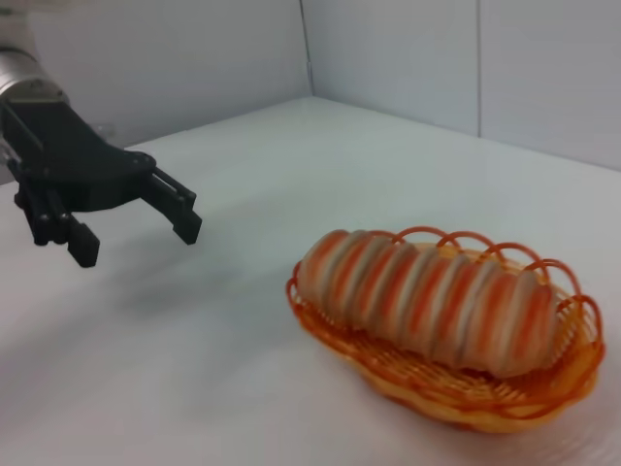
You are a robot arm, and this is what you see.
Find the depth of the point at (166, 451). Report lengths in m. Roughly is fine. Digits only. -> 0.33
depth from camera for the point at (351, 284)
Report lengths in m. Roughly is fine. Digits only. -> 0.35
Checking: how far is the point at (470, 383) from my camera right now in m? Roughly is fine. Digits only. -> 0.33
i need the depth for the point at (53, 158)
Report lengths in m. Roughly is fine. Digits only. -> 0.40
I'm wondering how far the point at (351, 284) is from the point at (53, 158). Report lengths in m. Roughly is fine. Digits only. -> 0.22
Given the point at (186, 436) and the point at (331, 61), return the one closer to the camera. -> point at (186, 436)
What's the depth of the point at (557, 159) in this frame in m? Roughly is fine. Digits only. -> 0.62
